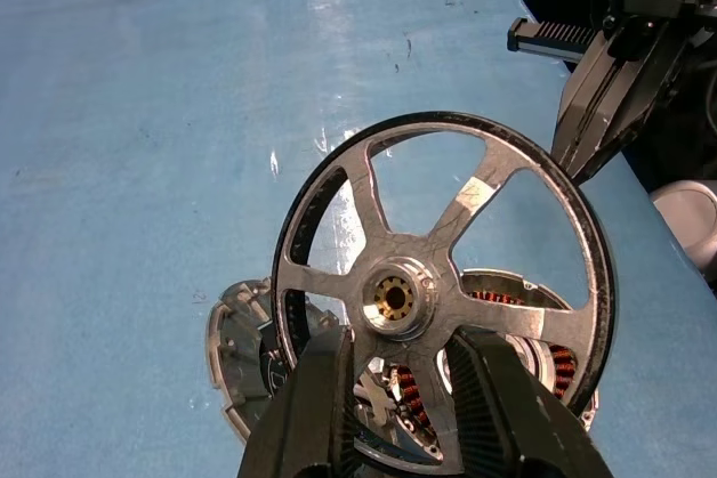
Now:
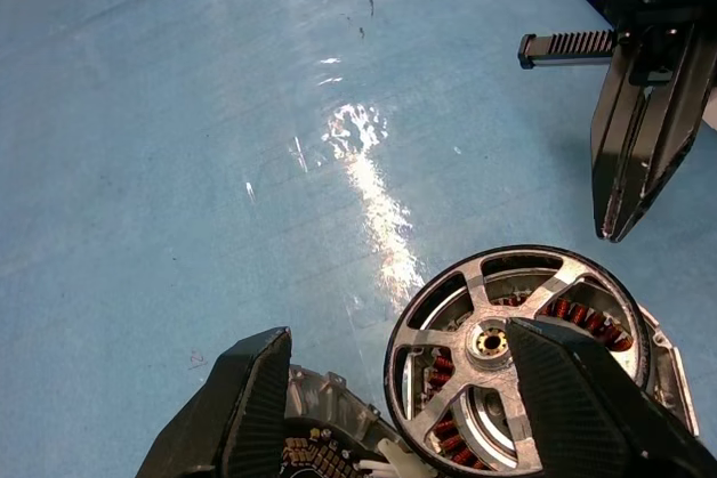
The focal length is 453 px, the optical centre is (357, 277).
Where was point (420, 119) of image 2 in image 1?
[430, 147]
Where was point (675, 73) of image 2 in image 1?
moved
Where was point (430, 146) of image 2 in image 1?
[434, 170]
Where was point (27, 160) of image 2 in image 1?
[71, 99]
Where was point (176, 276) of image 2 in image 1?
[194, 225]
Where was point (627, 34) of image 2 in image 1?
moved
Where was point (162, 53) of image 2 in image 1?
[218, 40]
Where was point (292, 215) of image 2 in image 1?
hidden
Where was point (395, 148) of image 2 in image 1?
[405, 165]
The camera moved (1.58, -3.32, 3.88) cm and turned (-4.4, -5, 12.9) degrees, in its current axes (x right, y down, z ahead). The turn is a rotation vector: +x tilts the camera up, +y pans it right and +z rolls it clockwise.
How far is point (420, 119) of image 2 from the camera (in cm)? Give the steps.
Match in image 1: (430, 147)
Lens distortion: small
Without the rotation = (430, 147) rotated by (4.4, 5, -12.9) degrees = (437, 88)
Parallax in y = 88 − 119 = -31 px
Pixels from centre = 88 − 277 = -189 px
Depth = (focal length × move down − pixels from centre × move ahead) / parallax = (453 × (-3.32) − (-189) × 3.88) / (-31) = (-1503.96 − (-733.32)) / (-31) = -770.64 / (-31) = 24.9 cm
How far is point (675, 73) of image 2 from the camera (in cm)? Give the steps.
Match in image 1: it moved, so can't triangulate
Estimated depth ≈ 14.8 cm
